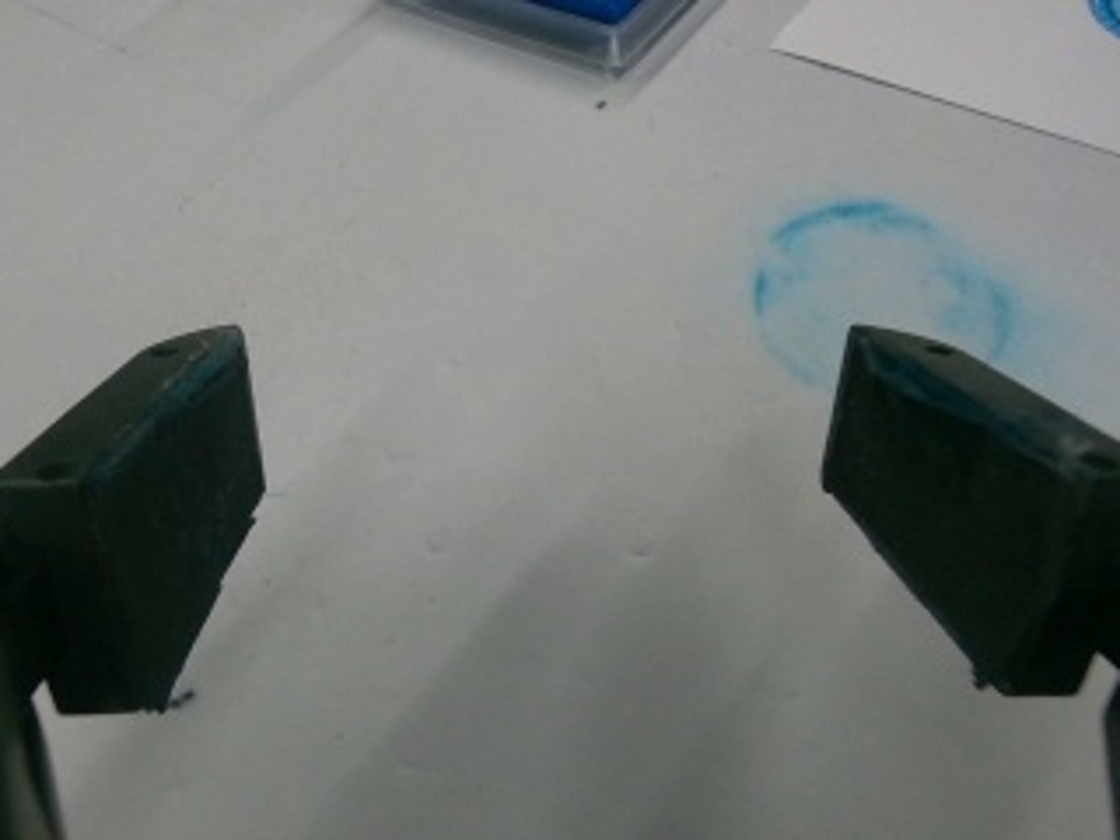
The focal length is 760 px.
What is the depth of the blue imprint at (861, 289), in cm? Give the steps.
True span ≈ 4.3 cm
Opposite edges: (758, 308), (982, 269)
Span in the image = √((982 − 758)² + (308 − 269)²) = 227 px
Depth = focal length × true span ÷ span in the image = 760 × 4.3 ÷ 227 = 14.4 cm
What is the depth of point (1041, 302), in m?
0.14
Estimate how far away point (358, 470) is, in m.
0.15
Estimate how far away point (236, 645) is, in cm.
13.5
